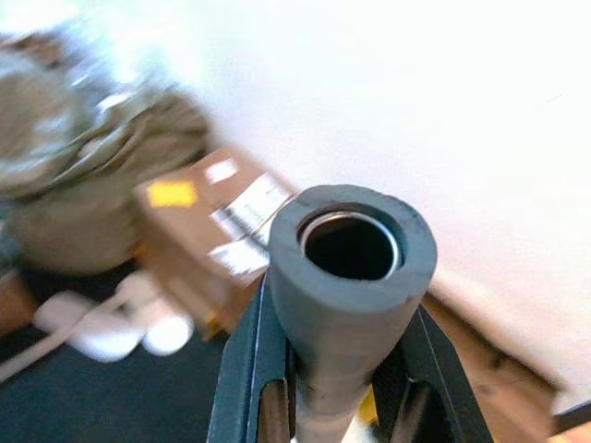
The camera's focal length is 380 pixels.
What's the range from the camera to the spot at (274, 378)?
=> 66 mm.
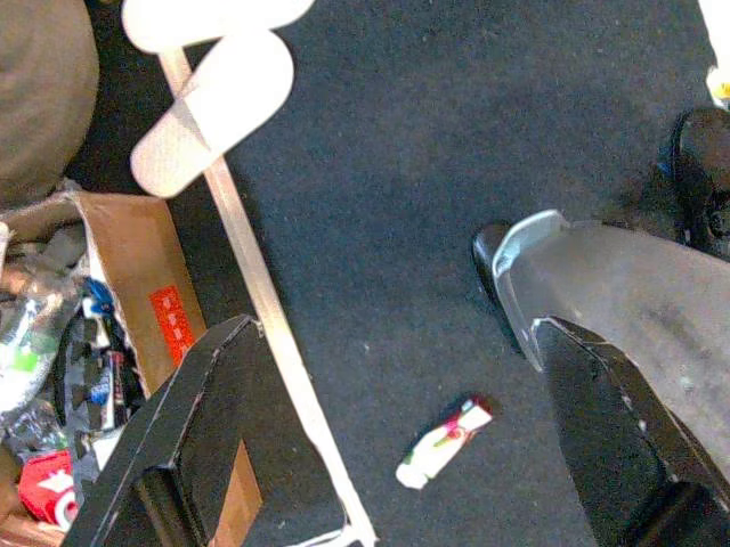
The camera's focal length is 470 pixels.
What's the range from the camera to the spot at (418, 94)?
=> 592 mm.
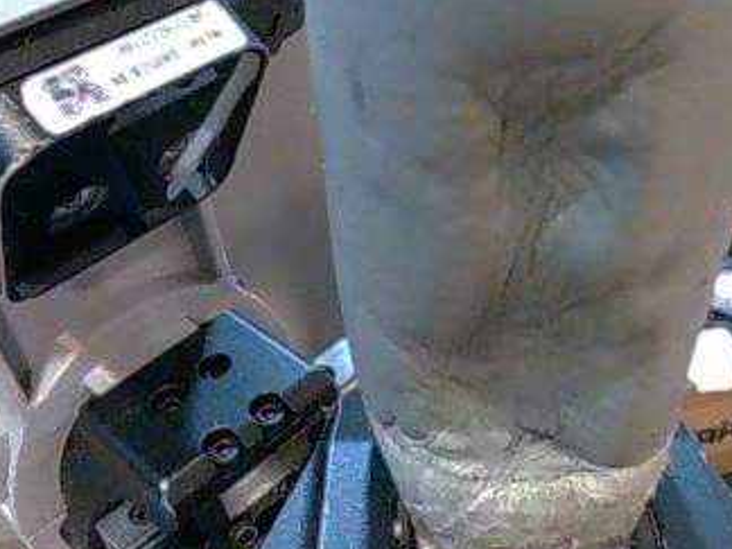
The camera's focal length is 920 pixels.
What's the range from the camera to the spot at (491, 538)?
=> 71 mm.
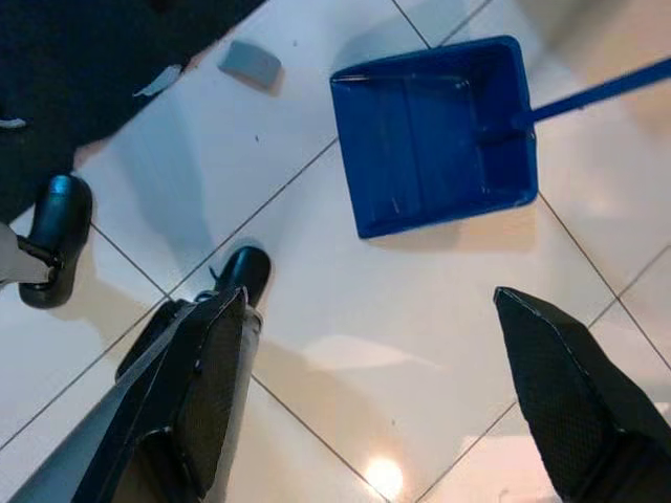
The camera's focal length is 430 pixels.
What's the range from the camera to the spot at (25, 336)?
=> 632 mm.
